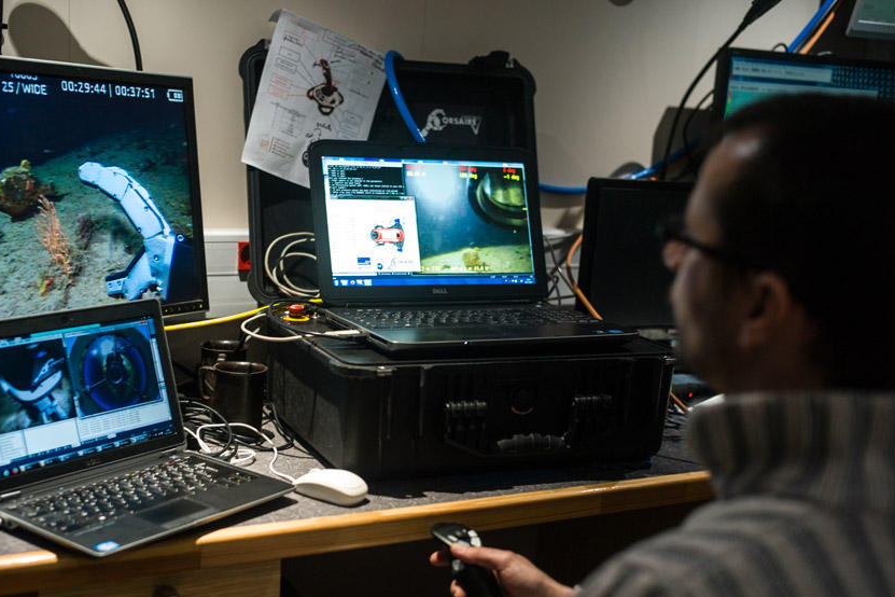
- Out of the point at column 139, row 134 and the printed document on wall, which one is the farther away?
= printed document on wall
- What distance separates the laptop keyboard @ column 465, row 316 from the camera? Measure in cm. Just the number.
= 169
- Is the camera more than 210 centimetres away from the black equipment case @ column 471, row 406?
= no
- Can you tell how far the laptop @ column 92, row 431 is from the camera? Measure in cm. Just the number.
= 144
